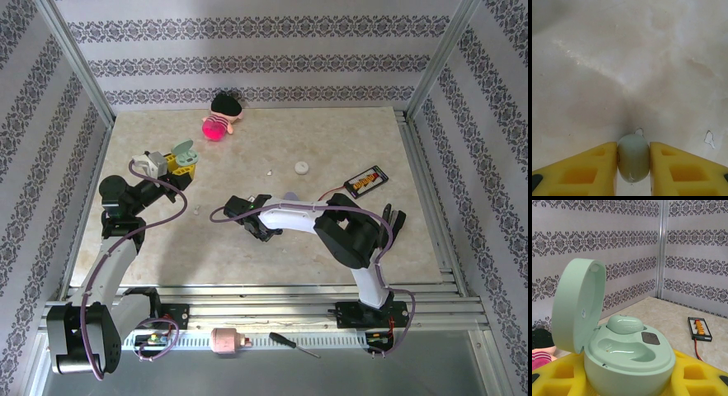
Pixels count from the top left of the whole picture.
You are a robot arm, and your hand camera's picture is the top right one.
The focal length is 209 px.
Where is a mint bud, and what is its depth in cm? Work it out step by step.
Position in the image: (633, 160)
Edge pixels: (633, 134), (633, 182)
Apparent size = 182 − 134 = 48 px
Physical size ≈ 1.9 cm
Distance from the camera = focal length × physical size ÷ apparent size = 209 × 1.9 ÷ 48 = 8.3 cm
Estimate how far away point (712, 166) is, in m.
0.068
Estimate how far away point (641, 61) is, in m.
0.091
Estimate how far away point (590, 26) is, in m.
0.077
